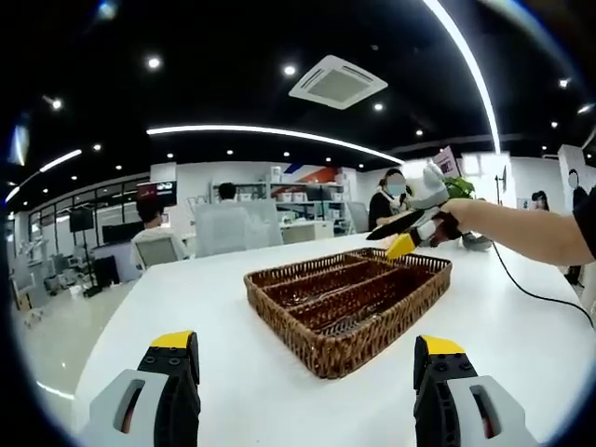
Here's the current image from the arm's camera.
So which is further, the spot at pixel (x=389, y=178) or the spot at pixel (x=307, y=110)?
The farther one is the spot at pixel (x=307, y=110).
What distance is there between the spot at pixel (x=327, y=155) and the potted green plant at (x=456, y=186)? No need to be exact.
~5586 mm
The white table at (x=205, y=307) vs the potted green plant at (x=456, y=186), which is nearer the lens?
The white table is nearer the lens.
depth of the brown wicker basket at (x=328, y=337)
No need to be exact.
About 154 mm from the camera.
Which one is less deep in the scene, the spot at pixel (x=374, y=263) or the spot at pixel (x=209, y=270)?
That's the spot at pixel (x=374, y=263).
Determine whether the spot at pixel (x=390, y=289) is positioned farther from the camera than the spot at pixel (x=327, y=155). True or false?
False
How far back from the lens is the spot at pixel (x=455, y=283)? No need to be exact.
About 333 mm.
